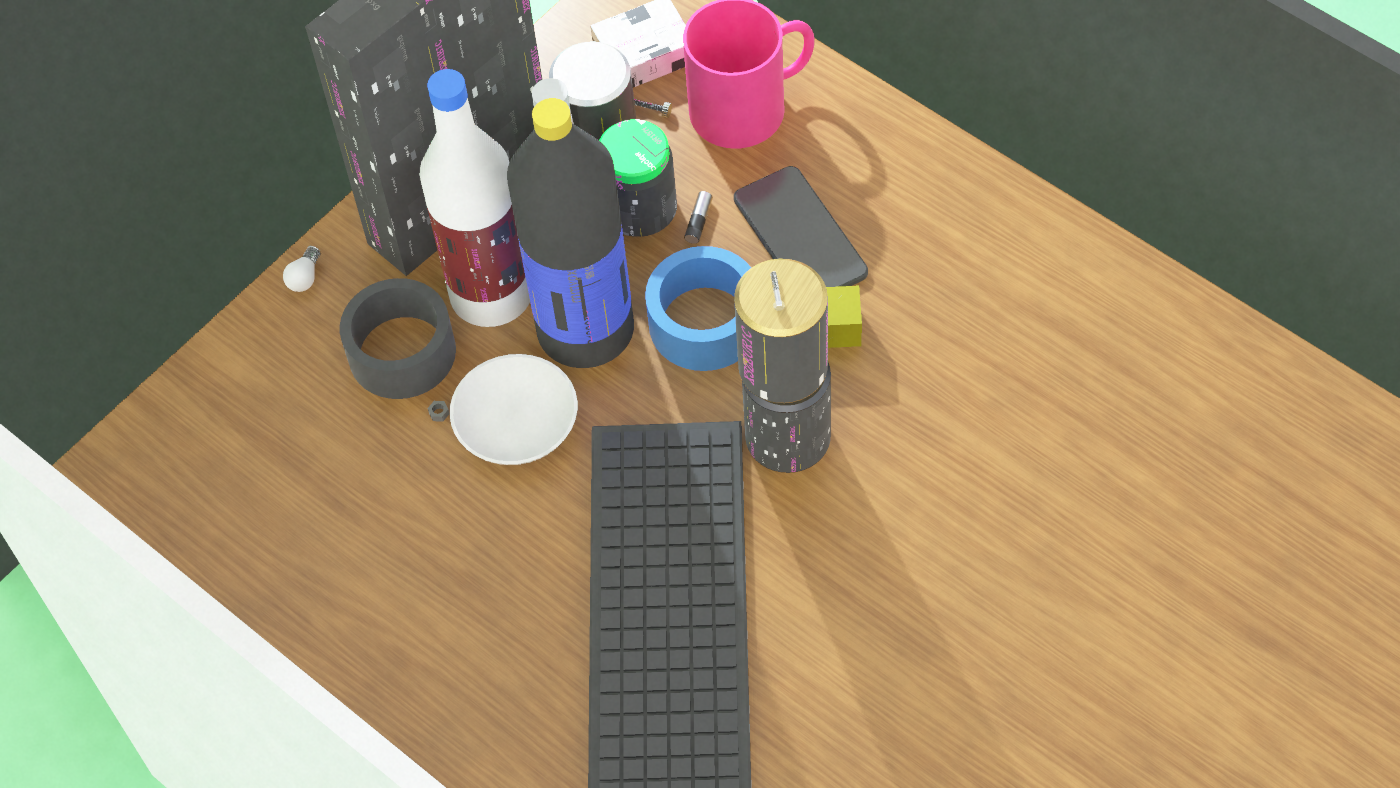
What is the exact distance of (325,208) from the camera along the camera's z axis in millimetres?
2863

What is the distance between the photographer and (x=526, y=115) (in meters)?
2.20

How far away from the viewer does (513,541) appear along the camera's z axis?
2071mm

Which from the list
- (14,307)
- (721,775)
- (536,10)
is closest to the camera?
(721,775)

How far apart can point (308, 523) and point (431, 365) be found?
174 millimetres

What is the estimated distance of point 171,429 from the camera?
2.14 m

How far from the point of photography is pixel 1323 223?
91.66 inches

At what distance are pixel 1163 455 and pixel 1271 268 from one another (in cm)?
43.3

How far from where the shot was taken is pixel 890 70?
2660 mm

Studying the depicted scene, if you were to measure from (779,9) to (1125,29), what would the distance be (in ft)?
1.71

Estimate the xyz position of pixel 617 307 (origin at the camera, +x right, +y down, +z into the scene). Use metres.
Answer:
(-0.071, -0.075, 2.104)

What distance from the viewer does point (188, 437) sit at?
2.14m

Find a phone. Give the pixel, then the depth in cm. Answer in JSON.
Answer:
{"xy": [799, 227], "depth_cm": 221.5}

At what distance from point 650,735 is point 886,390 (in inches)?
15.17

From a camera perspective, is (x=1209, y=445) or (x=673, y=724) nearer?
(x=673, y=724)

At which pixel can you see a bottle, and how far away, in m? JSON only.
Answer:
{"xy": [571, 240], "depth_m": 1.989}

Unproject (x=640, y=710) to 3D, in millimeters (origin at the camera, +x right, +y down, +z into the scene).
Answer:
(-48, 256, 1966)

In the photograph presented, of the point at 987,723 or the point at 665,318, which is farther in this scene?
the point at 665,318

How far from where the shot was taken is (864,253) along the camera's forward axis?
220.7cm
